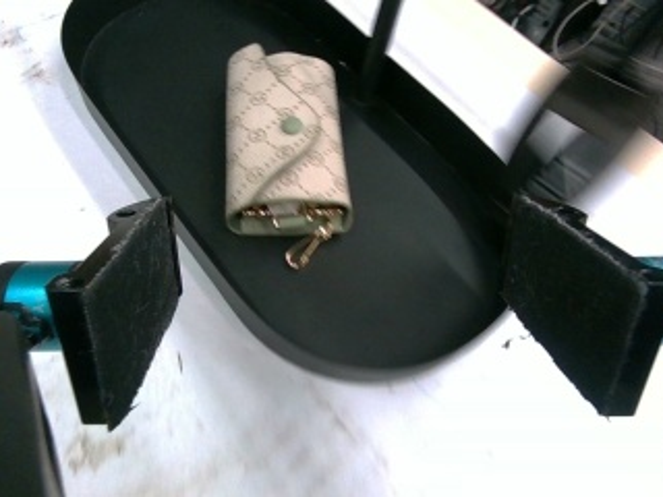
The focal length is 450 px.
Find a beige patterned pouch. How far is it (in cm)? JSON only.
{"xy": [286, 193], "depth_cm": 20.9}
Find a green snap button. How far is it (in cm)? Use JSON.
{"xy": [291, 127], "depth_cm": 21.8}
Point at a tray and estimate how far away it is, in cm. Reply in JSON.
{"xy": [390, 299], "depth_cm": 21.5}
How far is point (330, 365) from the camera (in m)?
0.186
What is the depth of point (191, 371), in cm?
19.4
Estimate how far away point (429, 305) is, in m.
0.214
